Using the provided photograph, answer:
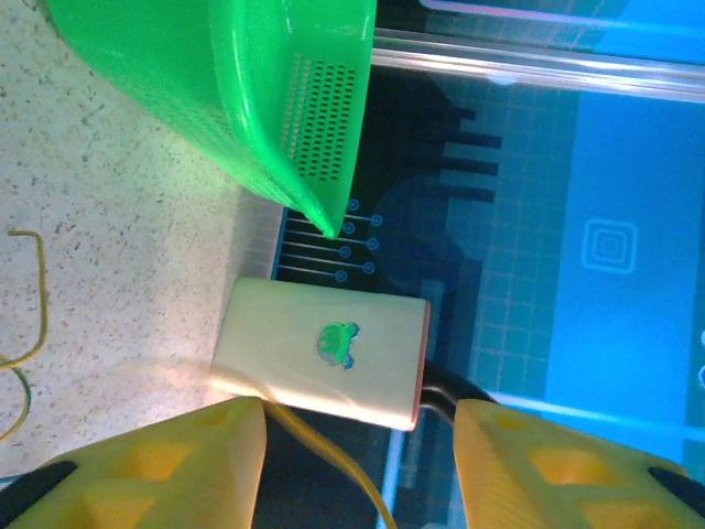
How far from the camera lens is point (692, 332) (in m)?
0.600

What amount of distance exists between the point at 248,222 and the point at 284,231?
0.197m

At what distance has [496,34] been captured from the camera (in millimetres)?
620

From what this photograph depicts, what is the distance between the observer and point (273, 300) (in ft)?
1.437

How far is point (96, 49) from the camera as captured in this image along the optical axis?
0.564ft

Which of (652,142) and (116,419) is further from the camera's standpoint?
(652,142)

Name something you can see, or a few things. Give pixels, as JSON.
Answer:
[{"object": "yellow cable", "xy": [332, 452]}]

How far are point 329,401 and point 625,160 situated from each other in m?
0.564

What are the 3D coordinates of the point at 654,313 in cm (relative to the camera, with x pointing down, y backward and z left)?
(7.1, -60.8, -43.3)

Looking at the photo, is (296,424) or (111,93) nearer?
(111,93)

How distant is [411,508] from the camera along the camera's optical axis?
1.975ft

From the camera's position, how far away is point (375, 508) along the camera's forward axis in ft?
1.983

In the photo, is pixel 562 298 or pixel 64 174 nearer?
pixel 64 174

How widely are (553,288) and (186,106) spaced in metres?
0.583

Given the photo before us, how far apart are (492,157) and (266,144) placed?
1.818 ft

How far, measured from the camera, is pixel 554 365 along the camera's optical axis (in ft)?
2.007

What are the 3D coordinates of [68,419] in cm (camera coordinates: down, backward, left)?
(8.2, -22.4, 15.0)

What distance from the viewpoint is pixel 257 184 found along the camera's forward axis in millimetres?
340
